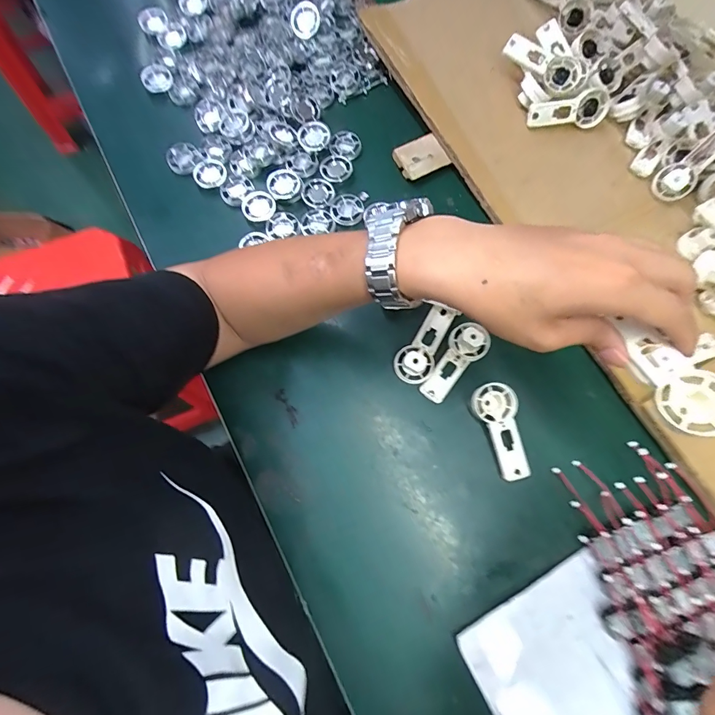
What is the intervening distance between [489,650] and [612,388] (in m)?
0.275

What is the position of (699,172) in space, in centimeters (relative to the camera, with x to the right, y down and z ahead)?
(39.5, -21.3, 44.8)

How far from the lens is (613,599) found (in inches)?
13.41

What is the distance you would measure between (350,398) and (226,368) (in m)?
0.130

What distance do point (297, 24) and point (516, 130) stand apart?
12.65 inches

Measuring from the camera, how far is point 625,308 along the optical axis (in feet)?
0.701

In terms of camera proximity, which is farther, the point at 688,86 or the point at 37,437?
the point at 688,86

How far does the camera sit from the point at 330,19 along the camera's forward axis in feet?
1.760

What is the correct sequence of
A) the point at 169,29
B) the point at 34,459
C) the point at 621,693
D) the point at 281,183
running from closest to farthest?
the point at 34,459, the point at 621,693, the point at 281,183, the point at 169,29

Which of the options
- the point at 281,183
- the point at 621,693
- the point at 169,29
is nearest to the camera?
the point at 621,693

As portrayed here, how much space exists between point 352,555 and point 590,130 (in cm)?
56.0

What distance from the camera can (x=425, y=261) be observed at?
23.5 centimetres

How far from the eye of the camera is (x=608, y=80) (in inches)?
18.70

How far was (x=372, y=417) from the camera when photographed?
0.403 metres

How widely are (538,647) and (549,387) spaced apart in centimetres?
23.4

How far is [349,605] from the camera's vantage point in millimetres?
355

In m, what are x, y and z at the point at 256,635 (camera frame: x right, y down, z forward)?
(-0.076, 0.208, 0.291)

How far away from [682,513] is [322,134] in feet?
1.794

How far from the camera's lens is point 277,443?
39.3 centimetres

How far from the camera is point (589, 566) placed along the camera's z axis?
35.7cm

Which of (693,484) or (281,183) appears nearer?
(693,484)

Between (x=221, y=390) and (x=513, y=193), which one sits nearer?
(x=221, y=390)

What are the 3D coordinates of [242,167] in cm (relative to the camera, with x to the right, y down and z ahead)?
(-14.1, -23.2, 47.6)
